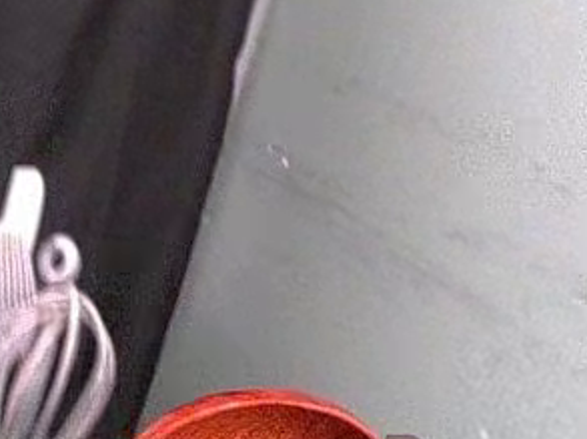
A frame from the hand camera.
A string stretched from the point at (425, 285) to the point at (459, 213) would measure 0.08 m.
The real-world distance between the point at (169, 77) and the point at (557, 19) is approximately 0.41 m.
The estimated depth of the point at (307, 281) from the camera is 0.88 m.
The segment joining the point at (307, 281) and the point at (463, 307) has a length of 0.18 m.
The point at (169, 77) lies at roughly 0.89 m from the camera.
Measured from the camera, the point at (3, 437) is 0.29 m away.
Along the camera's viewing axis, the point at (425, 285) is 0.79 m out.
